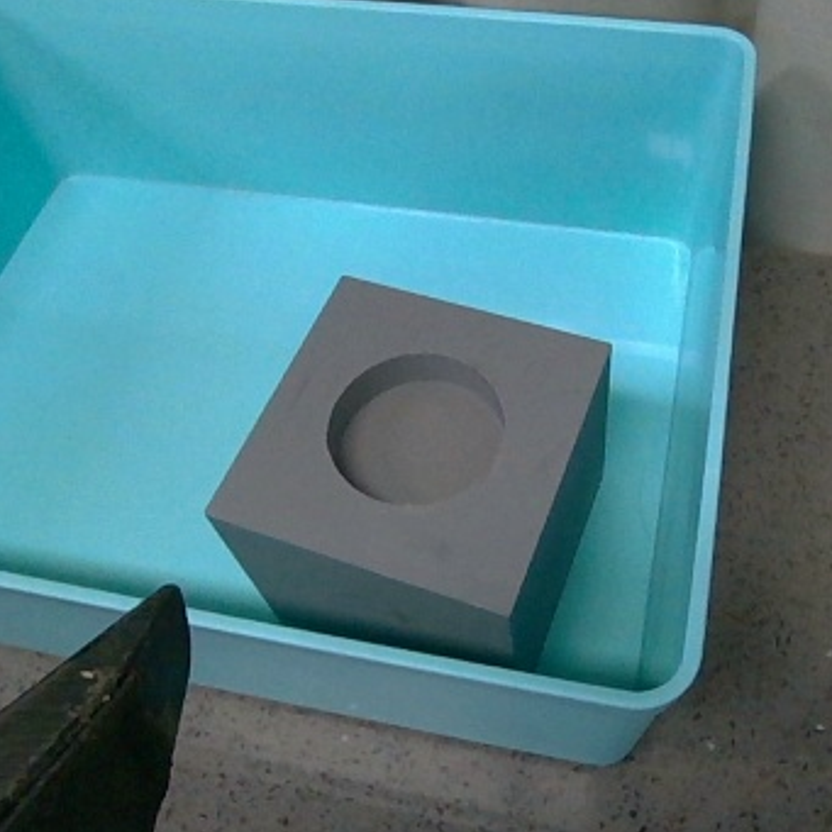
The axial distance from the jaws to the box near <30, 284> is 32 centimeters.
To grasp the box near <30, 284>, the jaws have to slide left.
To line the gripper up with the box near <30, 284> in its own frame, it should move 21 centimeters to the left and 10 centimeters down.
